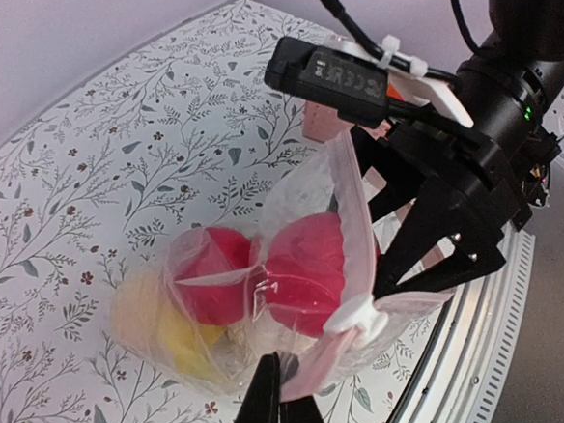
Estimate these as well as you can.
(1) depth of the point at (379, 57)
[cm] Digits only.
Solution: 12.2
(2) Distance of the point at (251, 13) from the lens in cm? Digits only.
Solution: 70.1
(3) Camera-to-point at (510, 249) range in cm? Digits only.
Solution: 43.9
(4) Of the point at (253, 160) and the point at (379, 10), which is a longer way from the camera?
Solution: point at (379, 10)
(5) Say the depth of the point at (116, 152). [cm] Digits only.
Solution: 44.5
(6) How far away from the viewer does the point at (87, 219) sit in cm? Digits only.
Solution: 38.5
